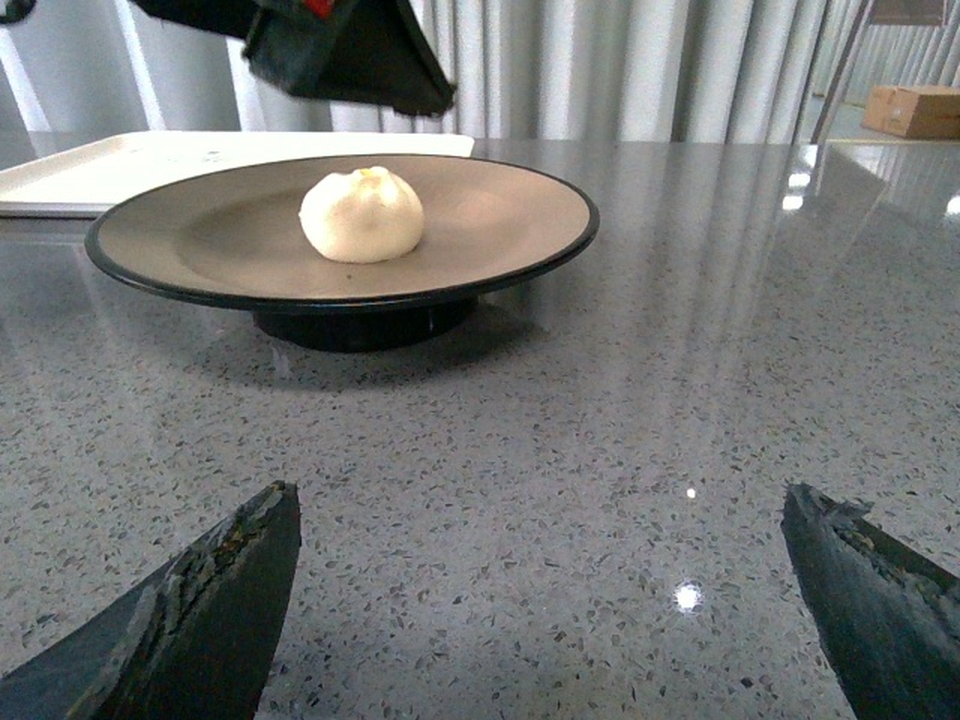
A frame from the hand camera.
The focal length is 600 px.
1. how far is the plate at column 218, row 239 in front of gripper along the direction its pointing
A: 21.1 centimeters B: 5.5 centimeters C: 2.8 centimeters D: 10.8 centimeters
A: 21.1 centimeters
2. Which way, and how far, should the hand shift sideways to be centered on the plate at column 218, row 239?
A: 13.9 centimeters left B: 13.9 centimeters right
A: 13.9 centimeters left
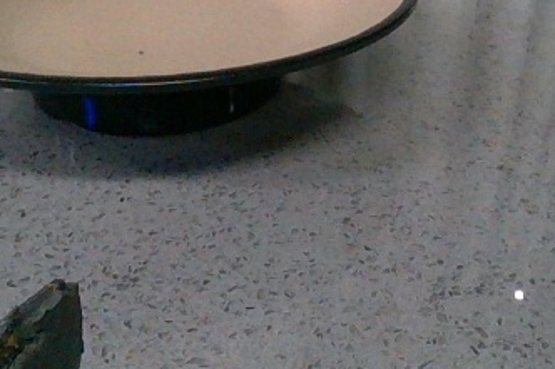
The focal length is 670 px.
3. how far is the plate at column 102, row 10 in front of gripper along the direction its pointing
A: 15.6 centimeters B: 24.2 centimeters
B: 24.2 centimeters
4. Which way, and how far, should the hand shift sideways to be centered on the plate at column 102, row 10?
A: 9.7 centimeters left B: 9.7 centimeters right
A: 9.7 centimeters left
